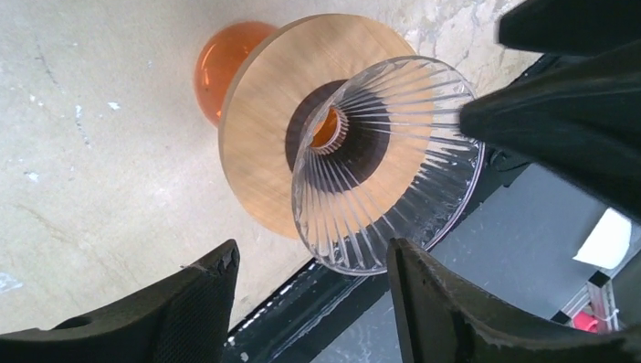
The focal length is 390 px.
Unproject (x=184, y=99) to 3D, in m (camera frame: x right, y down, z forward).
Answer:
(-0.101, -0.061, 0.298)

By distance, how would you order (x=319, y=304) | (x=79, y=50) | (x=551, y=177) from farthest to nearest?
(x=551, y=177)
(x=319, y=304)
(x=79, y=50)

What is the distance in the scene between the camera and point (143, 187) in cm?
31.1

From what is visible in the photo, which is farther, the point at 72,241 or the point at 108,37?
the point at 72,241

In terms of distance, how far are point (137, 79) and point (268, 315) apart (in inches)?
10.29

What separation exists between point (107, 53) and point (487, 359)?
288mm

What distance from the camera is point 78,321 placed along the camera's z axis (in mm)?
78

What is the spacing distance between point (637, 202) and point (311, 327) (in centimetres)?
38.4

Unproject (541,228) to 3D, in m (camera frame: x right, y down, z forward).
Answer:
(0.338, 0.071, 0.579)

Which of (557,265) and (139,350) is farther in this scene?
(557,265)

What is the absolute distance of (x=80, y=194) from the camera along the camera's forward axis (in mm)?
293

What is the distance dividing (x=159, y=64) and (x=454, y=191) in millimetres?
219

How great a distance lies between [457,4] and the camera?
37.0cm

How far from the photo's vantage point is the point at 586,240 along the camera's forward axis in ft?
2.12

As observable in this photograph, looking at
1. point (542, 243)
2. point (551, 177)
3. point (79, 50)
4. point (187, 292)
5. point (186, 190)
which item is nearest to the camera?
point (187, 292)

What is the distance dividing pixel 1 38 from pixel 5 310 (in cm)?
19.5

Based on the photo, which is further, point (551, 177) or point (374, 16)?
point (551, 177)

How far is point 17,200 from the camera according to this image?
0.910ft

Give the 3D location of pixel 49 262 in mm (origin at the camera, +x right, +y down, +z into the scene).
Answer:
(-202, 61, 302)

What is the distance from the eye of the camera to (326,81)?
187mm

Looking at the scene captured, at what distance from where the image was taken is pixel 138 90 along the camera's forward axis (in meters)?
0.28

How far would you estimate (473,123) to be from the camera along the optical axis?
0.409ft

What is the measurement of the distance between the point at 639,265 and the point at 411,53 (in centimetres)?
235.4
